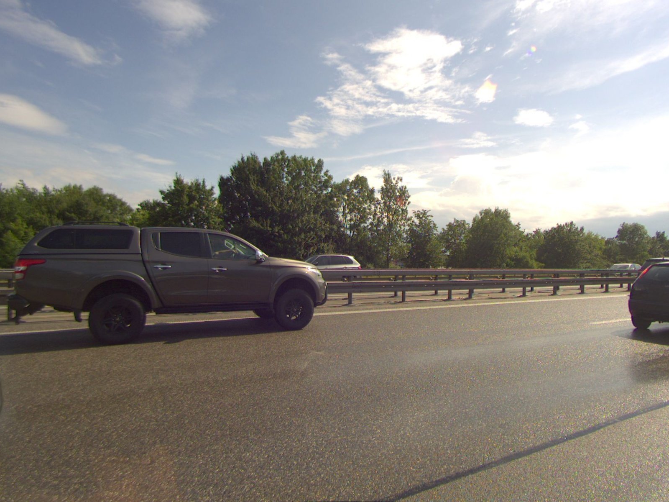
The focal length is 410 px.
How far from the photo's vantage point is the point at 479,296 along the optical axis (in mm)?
14040

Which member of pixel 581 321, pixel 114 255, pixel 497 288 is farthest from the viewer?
pixel 497 288

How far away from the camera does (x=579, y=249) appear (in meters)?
57.2

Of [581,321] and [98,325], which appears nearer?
[98,325]

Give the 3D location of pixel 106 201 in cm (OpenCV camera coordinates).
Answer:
(-3412, -712, 6323)

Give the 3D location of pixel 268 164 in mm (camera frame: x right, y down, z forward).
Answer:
(-6506, -8212, 41179)

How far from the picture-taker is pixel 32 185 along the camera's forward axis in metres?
61.4

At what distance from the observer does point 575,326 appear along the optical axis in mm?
8475

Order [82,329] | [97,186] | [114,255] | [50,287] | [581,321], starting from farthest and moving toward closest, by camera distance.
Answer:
[97,186] → [581,321] → [82,329] → [114,255] → [50,287]

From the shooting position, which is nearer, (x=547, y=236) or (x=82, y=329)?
(x=82, y=329)

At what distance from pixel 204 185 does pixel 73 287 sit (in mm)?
30661

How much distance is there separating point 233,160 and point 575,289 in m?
33.0

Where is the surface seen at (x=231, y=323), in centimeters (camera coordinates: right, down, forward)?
(-202, 138, 820)

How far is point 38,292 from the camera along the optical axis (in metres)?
6.15

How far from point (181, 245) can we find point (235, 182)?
110 feet

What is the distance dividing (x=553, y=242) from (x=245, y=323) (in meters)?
59.7

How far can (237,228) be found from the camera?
36446 millimetres

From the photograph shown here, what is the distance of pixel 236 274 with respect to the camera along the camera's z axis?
7.47 metres

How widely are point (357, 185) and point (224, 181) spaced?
13570 millimetres

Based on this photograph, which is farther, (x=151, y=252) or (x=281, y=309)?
(x=281, y=309)

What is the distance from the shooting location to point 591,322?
8895mm

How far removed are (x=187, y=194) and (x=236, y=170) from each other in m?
7.23

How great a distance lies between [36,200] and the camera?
1988 inches
